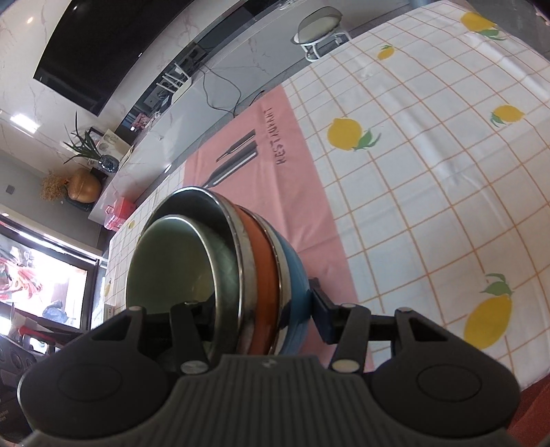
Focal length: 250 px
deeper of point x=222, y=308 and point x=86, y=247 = point x=86, y=247
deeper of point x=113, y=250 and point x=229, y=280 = point x=113, y=250
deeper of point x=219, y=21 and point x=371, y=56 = point x=219, y=21
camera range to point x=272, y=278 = 4.5in
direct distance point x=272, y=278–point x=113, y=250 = 32.5in
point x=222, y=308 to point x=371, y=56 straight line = 17.6in
